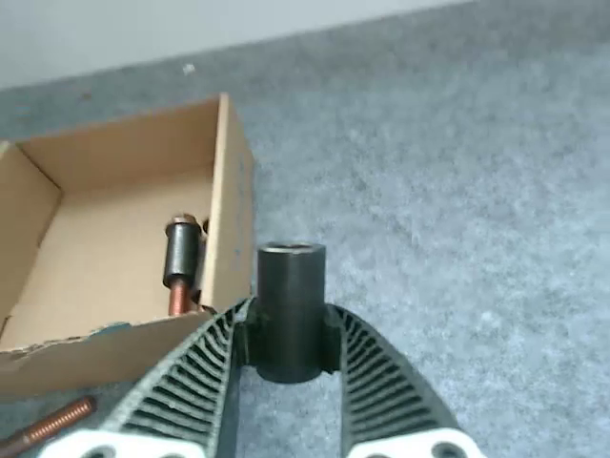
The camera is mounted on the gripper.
Q: Give me the range from the camera to the box located at (232, 191).
A: 8.9 inches.
Q: Give me the range from the camera to the point at (462, 144).
A: 10.6 inches.
Q: Give me the range from the camera to the point at (559, 209).
A: 8.8 inches.
Q: Give me the range from the camera to the point at (161, 229).
A: 10.8 inches.
Q: Give me the range from the camera to the point at (151, 405).
A: 3.2 inches.
